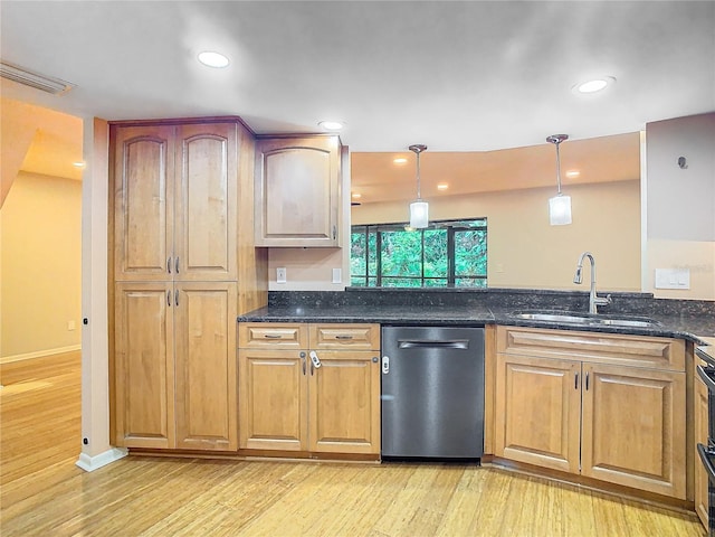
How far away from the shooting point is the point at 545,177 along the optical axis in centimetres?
516

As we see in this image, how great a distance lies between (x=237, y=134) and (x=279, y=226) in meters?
0.64

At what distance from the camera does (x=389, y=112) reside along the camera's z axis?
91.2 inches

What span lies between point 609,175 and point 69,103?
5.58 metres

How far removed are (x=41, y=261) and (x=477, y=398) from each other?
553 centimetres

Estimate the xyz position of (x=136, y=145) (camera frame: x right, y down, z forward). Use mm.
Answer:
(-1388, -770, 2467)

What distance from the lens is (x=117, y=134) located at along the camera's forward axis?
2.47 m

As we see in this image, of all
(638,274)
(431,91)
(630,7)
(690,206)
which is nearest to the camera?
(630,7)

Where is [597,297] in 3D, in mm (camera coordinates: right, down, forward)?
(1598, 190, 2615)

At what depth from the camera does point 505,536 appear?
1742 mm

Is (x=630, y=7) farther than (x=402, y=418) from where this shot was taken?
No

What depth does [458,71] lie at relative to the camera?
182cm

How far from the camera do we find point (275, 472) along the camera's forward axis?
231 centimetres

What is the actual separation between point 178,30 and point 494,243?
5708 mm

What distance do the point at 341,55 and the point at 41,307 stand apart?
17.6ft

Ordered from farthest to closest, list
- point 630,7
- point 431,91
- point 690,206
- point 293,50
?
point 690,206
point 431,91
point 293,50
point 630,7

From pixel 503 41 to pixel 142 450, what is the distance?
118 inches

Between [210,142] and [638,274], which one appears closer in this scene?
[210,142]

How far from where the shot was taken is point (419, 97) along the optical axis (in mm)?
2109

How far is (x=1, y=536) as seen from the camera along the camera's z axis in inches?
68.8

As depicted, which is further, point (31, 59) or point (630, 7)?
point (31, 59)

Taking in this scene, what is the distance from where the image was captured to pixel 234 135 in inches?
95.3

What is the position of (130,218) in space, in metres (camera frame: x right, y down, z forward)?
(-1.43, -0.31, 2.46)
